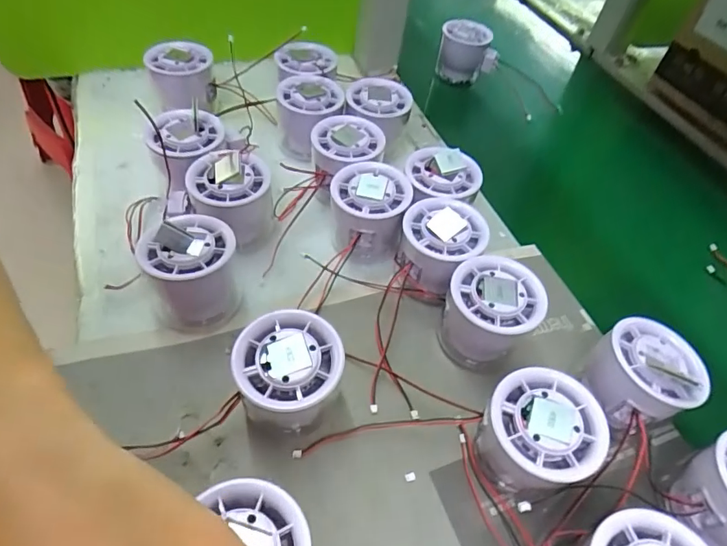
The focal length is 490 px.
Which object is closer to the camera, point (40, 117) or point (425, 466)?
point (425, 466)

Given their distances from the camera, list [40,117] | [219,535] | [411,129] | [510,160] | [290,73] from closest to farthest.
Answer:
[219,535] → [290,73] → [411,129] → [510,160] → [40,117]

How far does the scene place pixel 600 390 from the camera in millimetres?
297

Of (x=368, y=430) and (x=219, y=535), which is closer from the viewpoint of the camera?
(x=219, y=535)

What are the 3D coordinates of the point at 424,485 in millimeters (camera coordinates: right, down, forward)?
(34, 119, 276)

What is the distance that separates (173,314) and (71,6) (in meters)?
0.300

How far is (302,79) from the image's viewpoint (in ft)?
1.427

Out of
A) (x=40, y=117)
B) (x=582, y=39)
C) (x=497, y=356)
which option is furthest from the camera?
(x=40, y=117)

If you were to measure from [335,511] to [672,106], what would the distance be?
0.603m

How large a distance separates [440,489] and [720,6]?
1.836 ft

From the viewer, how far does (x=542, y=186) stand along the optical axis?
828 mm

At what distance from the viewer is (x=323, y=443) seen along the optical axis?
0.281 meters

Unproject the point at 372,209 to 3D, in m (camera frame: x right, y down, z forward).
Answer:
(0.007, -0.044, 0.341)

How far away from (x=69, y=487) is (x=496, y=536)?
211 mm

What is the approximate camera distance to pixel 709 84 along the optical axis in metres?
0.536

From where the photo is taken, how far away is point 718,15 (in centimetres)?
50.6

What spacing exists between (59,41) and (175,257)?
1.104 feet

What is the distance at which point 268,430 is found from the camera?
28.3 centimetres

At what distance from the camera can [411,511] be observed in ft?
0.874

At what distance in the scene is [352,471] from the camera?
275 millimetres

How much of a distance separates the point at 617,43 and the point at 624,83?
61 mm

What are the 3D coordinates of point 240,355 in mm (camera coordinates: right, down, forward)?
(-65, 43, 258)
